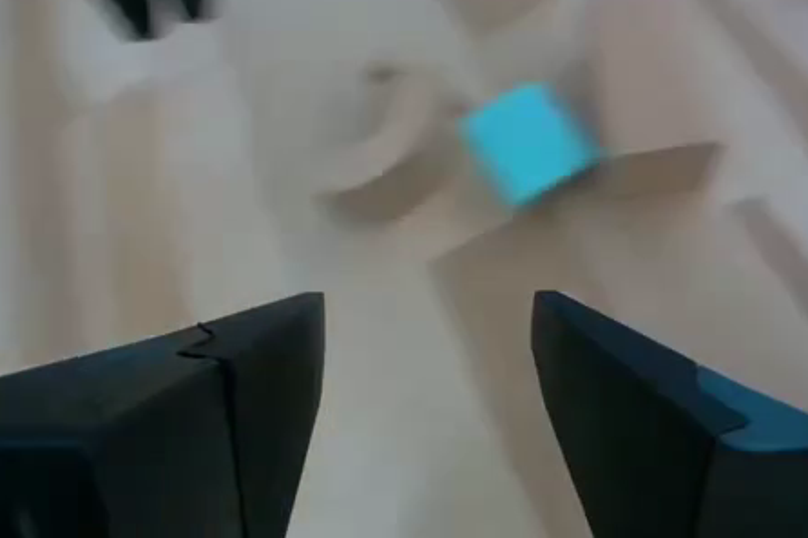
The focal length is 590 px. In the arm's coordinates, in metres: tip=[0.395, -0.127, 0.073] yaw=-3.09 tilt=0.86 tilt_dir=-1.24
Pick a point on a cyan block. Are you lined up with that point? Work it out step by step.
Cyan block: at (531, 142)
Going straight down, the gripper lands at: (493, 396)
Offset right in the picture ≈ 0.023 m
Offset up in the picture ≈ 0.073 m
Picture right, in the arm's axes = (cos(yaw), sin(yaw)) = (cos(-3.09), sin(-3.09)) = (-0.999, -0.052)
Picture up, in the arm's axes = (-sin(yaw), cos(yaw)) = (0.052, -0.999)
Move = offset right × picture right + offset up × picture up = 0.023 × (-0.999, -0.052) + 0.073 × (0.052, -0.999) = (-0.019, -0.074) m
Goal = tip + move = (0.395, -0.127) + (-0.019, -0.074) = (0.376, -0.201) m
Distance to move = √((-0.019)² + (-0.074)²) = 0.076 m
Lined up (within 0.02 m)? 0.076 ≥ 0.02, so no
